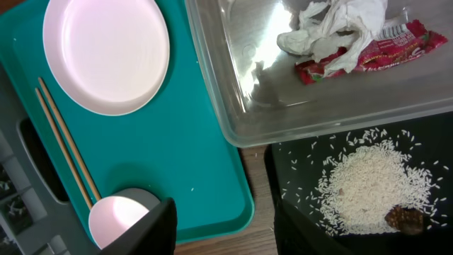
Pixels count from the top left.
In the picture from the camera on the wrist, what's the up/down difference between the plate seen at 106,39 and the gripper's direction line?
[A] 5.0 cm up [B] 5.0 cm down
[A]
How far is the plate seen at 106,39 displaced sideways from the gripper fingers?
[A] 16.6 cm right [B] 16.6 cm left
[B]
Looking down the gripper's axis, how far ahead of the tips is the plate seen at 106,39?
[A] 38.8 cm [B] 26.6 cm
[B]
